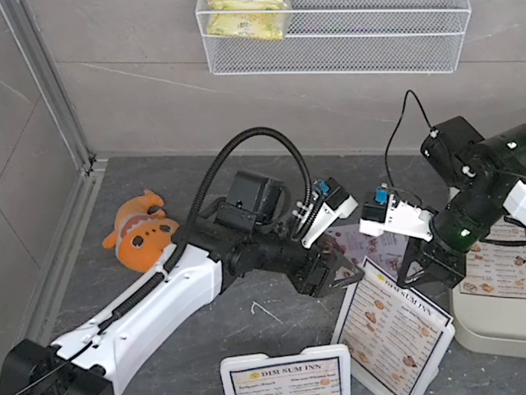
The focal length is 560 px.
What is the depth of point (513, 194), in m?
0.57
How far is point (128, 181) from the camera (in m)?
1.19
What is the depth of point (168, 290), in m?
0.54
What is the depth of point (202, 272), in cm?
56.9
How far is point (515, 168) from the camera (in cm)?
55.5
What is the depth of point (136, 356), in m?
0.50
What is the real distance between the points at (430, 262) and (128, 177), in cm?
77.5
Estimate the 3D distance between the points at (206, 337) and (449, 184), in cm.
52.6
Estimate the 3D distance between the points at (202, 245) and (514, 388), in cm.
59.0
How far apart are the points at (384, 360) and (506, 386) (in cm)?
22.1
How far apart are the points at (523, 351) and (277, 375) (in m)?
0.43
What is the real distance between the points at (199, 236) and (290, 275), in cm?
17.3
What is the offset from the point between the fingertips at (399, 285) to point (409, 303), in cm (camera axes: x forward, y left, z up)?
0.3, -1.4, -2.6
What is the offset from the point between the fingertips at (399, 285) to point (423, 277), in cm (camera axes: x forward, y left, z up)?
-2.6, -2.8, 1.4
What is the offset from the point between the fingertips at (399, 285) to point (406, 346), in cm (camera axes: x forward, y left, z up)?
4.2, -1.6, -9.4
